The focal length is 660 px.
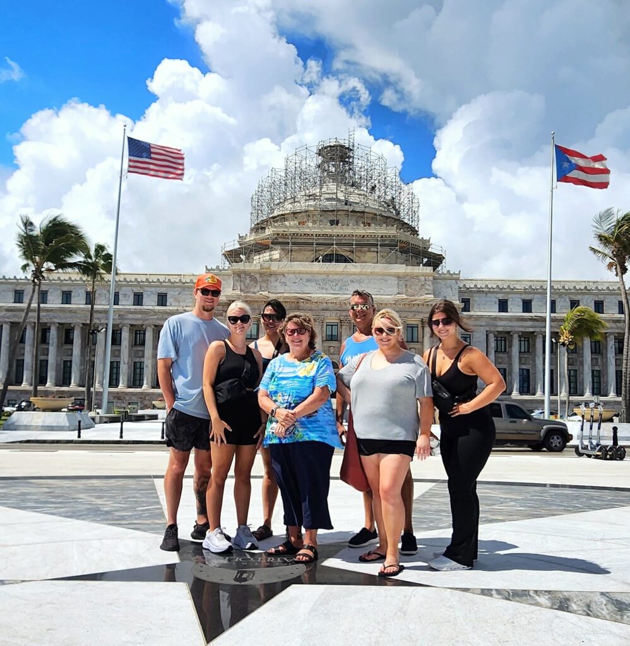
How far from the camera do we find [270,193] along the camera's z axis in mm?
72812

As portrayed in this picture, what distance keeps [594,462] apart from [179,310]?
52274 millimetres

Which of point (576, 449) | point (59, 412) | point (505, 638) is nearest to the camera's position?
point (505, 638)

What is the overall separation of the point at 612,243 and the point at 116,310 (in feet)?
155

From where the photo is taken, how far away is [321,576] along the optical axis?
181 inches

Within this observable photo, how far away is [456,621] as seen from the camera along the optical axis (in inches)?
143

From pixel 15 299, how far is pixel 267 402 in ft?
232

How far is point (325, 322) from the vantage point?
6150 cm

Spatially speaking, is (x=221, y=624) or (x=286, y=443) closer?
(x=221, y=624)

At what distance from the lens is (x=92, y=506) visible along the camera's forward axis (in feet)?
24.0

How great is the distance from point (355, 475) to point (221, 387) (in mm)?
1325

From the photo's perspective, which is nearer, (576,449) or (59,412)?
(576,449)

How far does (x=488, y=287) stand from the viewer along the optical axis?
66562mm

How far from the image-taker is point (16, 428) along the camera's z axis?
87.3ft

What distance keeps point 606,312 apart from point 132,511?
66.7m

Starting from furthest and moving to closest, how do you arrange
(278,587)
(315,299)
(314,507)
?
(315,299)
(314,507)
(278,587)

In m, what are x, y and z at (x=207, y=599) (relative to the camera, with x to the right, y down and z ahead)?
(-0.66, 1.70, 4.05)

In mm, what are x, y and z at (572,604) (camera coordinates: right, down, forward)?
(1551, 1695, 3973)

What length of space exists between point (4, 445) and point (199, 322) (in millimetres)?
17528

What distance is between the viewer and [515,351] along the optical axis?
2569 inches

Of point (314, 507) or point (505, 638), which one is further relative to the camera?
point (314, 507)

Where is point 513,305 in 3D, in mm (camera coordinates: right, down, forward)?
(19900, -1803, 66062)

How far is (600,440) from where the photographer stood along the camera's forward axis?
2181 centimetres
